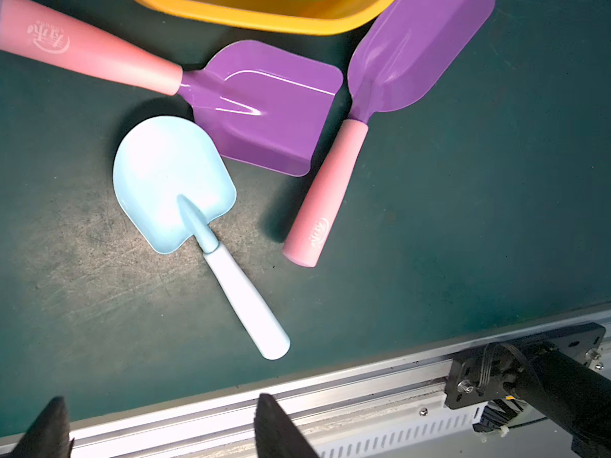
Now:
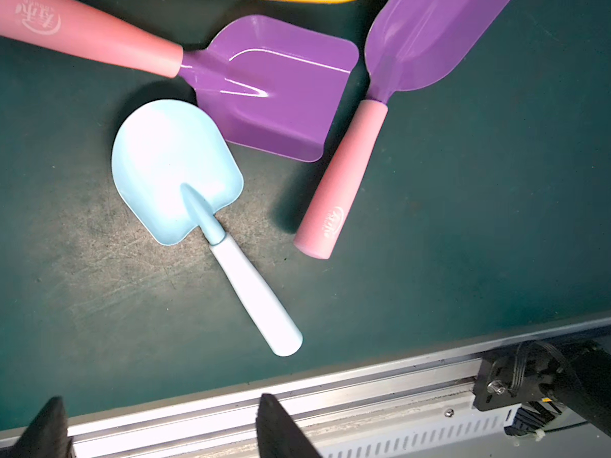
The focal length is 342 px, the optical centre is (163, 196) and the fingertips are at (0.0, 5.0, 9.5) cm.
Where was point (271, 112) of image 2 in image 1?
[262, 129]
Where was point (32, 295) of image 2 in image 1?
[30, 302]
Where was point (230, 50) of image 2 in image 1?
[225, 71]
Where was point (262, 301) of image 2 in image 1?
[252, 307]
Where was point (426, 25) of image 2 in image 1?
[402, 52]
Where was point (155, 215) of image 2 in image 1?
[153, 225]
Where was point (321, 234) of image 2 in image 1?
[307, 243]
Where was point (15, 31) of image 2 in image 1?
[25, 49]
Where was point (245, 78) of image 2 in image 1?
[239, 97]
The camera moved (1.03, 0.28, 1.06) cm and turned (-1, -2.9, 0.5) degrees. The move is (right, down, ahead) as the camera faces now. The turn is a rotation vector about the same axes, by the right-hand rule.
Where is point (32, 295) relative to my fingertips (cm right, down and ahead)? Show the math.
In image 1: (30, 302)
Lens distortion: small
Without the rotation = (30, 302) rotated by (1, 2.9, -0.5) degrees = (51, 295)
Parallax in x = 51 - 32 = 19 px
Pixels from centre = 51 - 163 = -112 px
Depth = (focal length * move right - pixels from centre * move ahead) / parallax = (342 * 1.03 - (-112) * 1.06) / 19 = (352.26 - (-118.72)) / 19 = 470.98 / 19 = 24.8 cm
Right of the camera ≈ -9.5 cm
Down from the camera ≈ 6.7 cm
From the fingertips = (right, down, depth) - fingertips = (-9.5, 6.7, 24.8) - (0.0, 5.0, 9.5) = (-9.5, 1.7, 15.3) cm
Between the fingers? no
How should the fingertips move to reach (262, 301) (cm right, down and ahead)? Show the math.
In image 1: (252, 307)
Lens distortion: small
Without the rotation = (252, 307) rotated by (1, 2.9, -0.5) degrees = (271, 301)
Parallax in x = 271 - 262 = 9 px, too small to triangulate
Depth ≈ 25.6 cm
Right of the camera ≈ 7.4 cm
Down from the camera ≈ 7.3 cm
From the fingertips = (right, down, depth) - fingertips = (7.4, 7.3, 25.6) - (0.0, 5.0, 9.5) = (7.4, 2.3, 16.1) cm
Between the fingers? no
